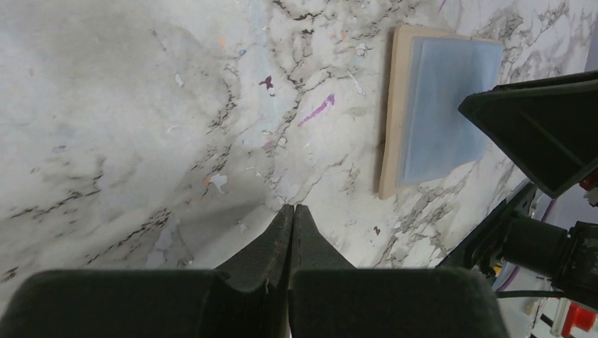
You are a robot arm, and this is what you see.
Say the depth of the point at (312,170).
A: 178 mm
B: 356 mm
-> A
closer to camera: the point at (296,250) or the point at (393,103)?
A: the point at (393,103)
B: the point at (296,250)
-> B
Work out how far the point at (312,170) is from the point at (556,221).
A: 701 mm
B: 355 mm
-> A
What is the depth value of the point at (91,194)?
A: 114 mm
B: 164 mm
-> A
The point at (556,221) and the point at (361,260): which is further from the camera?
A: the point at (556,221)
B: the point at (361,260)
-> A
